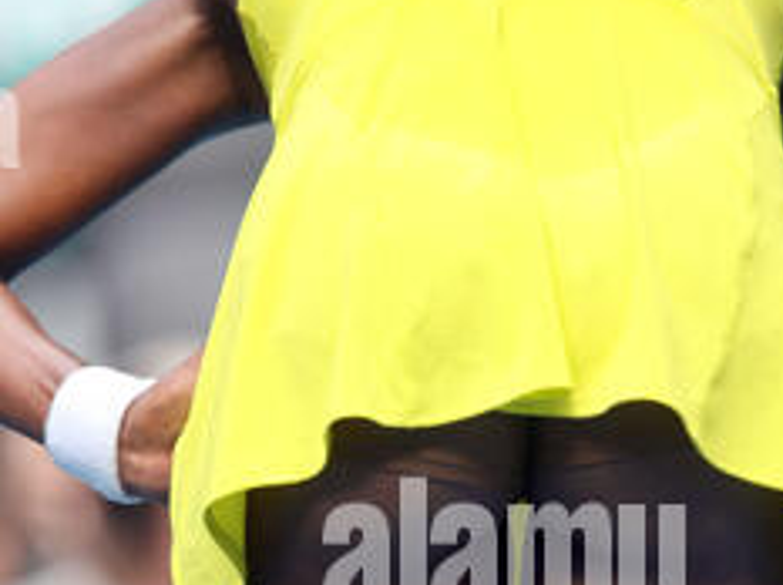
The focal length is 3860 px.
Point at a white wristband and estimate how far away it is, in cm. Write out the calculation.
Pixel: (92, 425)
Edges: (89, 485), (95, 368)
Size in the image = √((95 - 89)² + (485 - 368)²) = 117 px
Real size ≈ 7.0 cm
Distance from the camera = focal length × real size / size in the image = 3860 × 7.0 / 117 = 230.9 cm
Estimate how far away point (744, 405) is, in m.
2.169
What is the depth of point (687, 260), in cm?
216.2
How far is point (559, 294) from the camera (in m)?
2.152
